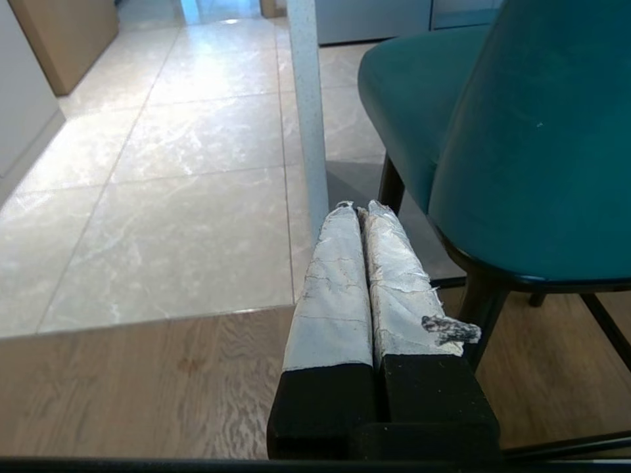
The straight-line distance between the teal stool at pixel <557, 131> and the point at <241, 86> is 199cm.
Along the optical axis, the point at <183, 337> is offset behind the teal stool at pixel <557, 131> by 76cm.
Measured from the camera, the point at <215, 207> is 136cm away.
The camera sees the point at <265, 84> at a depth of 204cm.
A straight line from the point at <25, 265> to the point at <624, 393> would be 151cm long.
